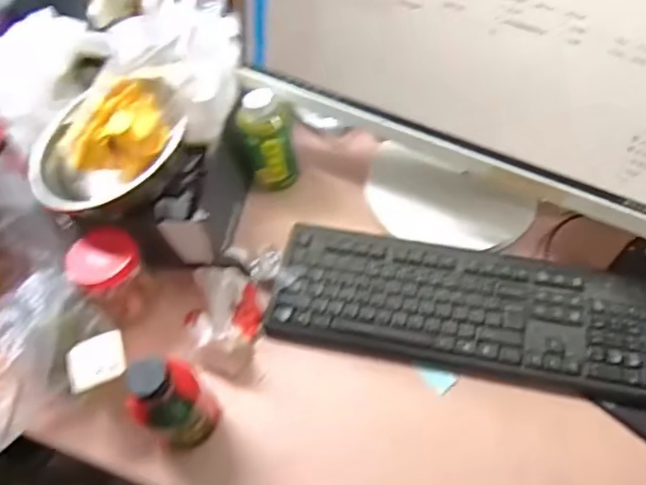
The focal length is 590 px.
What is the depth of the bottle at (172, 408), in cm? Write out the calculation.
Edges: (125, 405), (218, 405)
Physical size ≈ 9.3 cm
Apparent size = 218 - 125 = 93 px
Distance from the camera = focal length × physical size / apparent size = 590 × 9.3 / 93 = 59.0 cm
